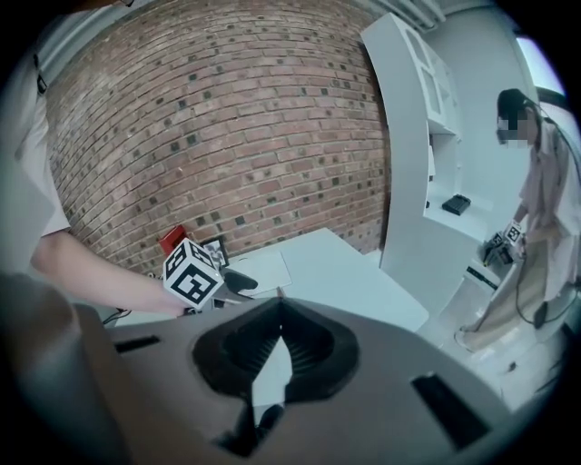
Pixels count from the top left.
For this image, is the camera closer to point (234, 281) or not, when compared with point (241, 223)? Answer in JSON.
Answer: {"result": true}
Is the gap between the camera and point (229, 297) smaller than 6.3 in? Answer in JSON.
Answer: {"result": false}
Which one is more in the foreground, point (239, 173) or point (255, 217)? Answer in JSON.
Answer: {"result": "point (239, 173)"}
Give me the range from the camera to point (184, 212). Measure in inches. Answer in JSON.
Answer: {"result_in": 21.4}
